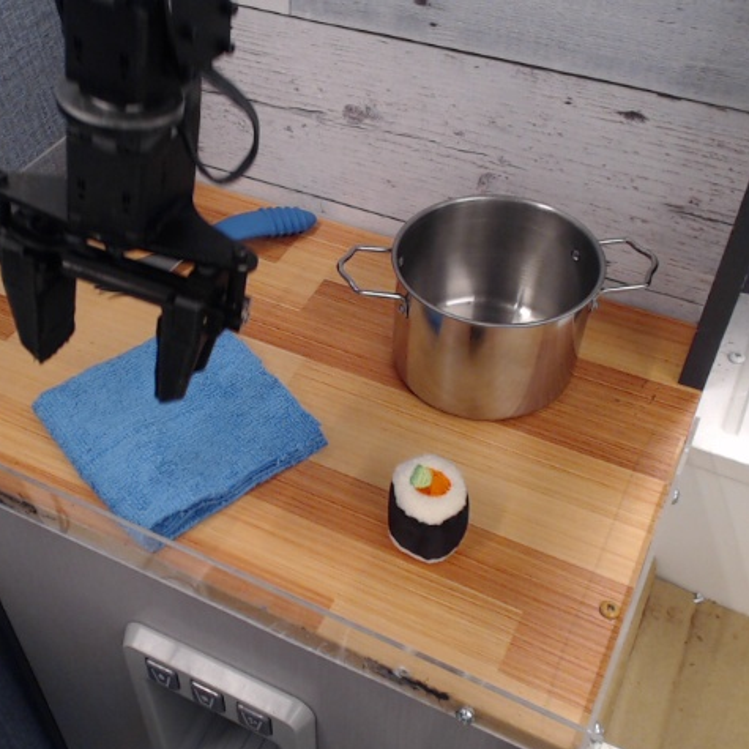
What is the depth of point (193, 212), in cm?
34.1
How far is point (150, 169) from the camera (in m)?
0.309
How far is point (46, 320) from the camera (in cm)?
36.2
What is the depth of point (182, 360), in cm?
33.9
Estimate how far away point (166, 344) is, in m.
0.337
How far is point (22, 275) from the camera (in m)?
0.341
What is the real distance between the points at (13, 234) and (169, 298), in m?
0.062
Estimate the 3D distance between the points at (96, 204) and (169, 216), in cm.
2.9
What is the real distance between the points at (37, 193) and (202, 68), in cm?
7.8
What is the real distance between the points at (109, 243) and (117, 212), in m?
0.012
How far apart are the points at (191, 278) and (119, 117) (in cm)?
6.2
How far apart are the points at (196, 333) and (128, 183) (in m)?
0.056
